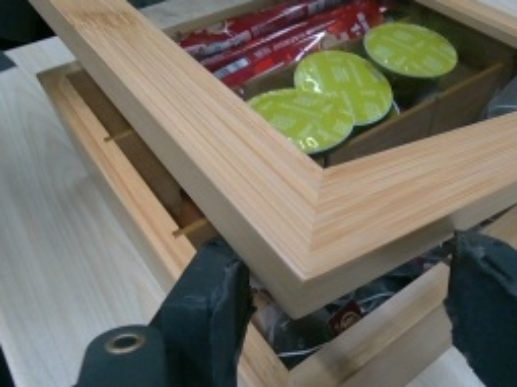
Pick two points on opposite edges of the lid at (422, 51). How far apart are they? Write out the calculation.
Physical span: about 5.4 cm
Opposite edges: (363, 43), (457, 57)
Span in the image = sqrt((457 - 363)^2 + (57 - 43)^2) = 95 px
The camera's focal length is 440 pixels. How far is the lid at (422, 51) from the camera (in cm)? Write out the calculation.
Distance = focal length * physical span / span in the image = 440 * 5.4 / 95 = 25.0 cm
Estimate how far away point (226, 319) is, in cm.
7.6
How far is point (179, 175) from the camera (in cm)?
10.3
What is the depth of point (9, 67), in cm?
37.5
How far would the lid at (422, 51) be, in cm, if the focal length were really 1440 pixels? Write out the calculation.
Distance = focal length * physical span / span in the image = 1440 * 5.4 / 95 = 81.9 cm
